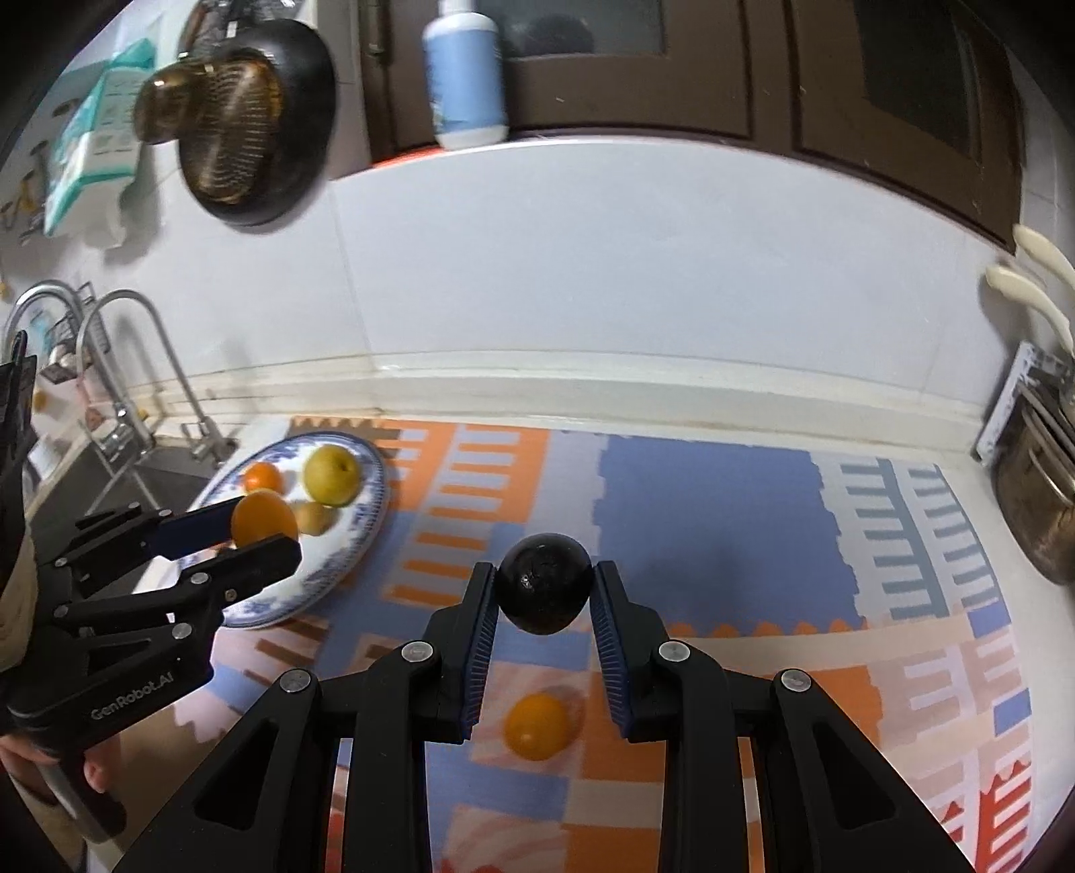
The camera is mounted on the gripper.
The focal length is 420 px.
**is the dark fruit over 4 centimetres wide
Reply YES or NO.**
NO

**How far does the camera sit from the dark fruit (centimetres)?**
Depth: 10.8 centimetres.

